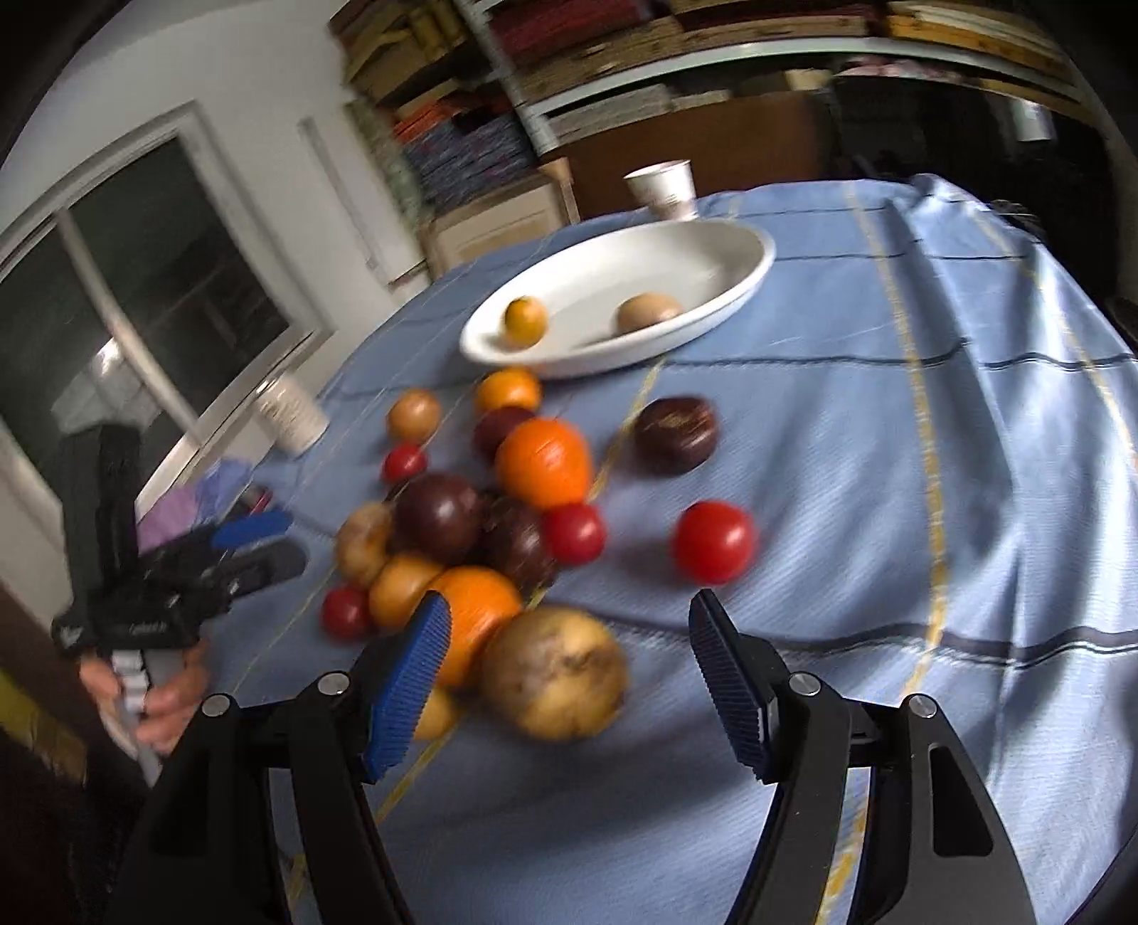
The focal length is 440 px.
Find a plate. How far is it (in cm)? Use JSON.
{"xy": [705, 261], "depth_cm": 33.8}
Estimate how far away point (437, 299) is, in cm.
63.2
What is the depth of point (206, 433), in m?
1.022
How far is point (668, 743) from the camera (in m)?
0.118
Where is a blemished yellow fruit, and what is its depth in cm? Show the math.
Location: (527, 319)
Edges: (503, 322), (548, 322)
Span in pixels = 548 - 503 = 45 px
Physical span ~ 3.6 cm
Depth = focal length * physical span / span in pixels = 440 * 3.6 / 45 = 35.2 cm
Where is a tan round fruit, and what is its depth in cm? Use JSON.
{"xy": [555, 672], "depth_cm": 11.9}
